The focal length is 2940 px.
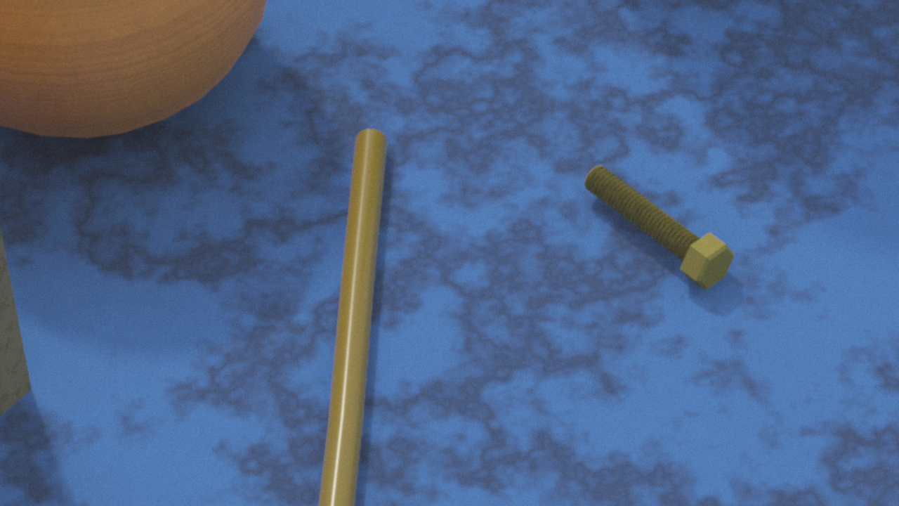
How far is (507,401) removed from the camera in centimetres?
56.6

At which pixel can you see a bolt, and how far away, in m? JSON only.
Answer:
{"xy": [662, 228], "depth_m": 0.587}

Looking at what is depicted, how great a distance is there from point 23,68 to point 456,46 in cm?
10.5

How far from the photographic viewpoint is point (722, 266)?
0.583 meters

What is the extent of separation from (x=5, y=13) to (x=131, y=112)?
0.116ft

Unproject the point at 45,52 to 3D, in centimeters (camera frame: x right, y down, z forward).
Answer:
(-7.9, -3.9, 57.3)

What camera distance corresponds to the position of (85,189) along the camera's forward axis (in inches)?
23.95

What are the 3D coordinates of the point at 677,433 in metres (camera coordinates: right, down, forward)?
(0.043, 0.034, 0.559)

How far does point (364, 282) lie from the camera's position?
1.902ft

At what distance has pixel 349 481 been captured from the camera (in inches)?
21.47

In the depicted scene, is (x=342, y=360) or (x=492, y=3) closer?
(x=342, y=360)

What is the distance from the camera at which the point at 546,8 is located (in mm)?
644

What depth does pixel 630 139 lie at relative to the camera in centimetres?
61.5

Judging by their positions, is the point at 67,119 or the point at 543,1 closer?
the point at 67,119

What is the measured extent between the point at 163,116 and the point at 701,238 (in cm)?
11.3

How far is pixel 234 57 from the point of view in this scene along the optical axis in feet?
1.969

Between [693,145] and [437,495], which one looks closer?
[437,495]

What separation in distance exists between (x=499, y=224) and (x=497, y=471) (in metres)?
0.065
